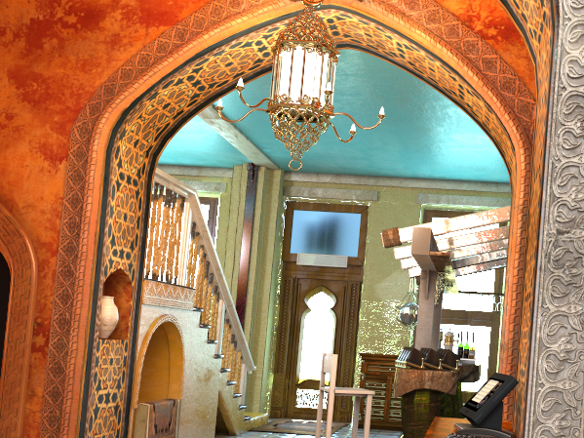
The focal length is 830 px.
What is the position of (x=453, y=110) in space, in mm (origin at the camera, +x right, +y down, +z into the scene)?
(1999, -1362, 10451)

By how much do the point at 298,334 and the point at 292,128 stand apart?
9363 millimetres

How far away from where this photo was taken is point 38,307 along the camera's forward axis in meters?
7.56

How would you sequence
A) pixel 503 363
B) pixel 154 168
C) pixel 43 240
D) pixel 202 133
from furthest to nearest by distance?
pixel 202 133
pixel 154 168
pixel 43 240
pixel 503 363

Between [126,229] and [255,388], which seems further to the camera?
[255,388]

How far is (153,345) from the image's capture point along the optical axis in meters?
9.82

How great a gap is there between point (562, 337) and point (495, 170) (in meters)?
10.4

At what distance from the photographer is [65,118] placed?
25.5 feet

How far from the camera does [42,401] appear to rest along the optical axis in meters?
7.43

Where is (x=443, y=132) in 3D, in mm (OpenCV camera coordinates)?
(2062, -1206, 11528)

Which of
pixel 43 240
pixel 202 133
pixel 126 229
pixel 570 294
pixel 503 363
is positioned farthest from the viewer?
pixel 202 133

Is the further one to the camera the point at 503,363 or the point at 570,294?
the point at 503,363

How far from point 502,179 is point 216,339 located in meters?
5.90

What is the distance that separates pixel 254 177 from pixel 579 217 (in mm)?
11562

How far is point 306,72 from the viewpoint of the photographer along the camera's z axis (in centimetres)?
620

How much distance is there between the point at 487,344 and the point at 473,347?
241 centimetres

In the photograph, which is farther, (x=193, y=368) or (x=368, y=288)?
(x=368, y=288)

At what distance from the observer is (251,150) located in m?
13.8

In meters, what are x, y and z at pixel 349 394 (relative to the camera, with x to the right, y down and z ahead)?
(0.63, 1.88, 8.83)

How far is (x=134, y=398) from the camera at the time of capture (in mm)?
8500

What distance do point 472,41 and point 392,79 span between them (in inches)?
96.8

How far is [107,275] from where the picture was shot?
25.7 feet

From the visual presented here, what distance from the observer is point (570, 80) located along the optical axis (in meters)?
3.62
